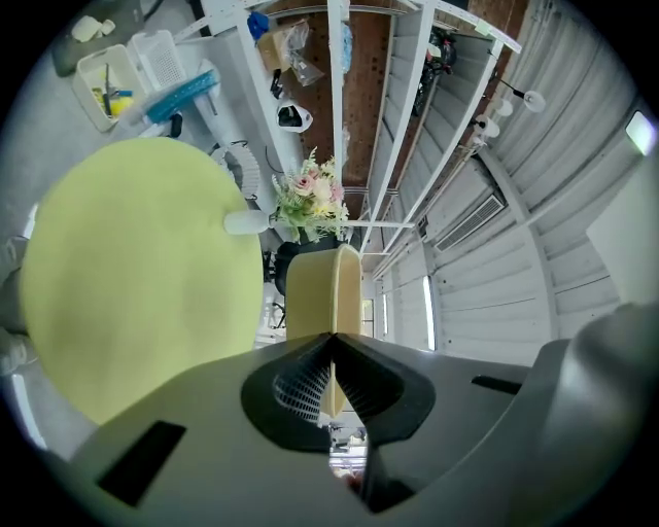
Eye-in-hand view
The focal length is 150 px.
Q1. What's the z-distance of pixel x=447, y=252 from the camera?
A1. approximately 250 cm

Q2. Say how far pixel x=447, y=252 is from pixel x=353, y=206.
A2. approximately 195 cm

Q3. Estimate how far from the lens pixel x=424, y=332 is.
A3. approximately 310 cm

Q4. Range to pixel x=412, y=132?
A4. approximately 133 cm

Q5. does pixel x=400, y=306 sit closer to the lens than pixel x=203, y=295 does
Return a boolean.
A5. false

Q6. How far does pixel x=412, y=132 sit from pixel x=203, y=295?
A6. approximately 220 cm

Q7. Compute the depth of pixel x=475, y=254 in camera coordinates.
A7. approximately 181 cm

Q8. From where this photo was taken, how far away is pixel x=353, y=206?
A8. approximately 269 cm

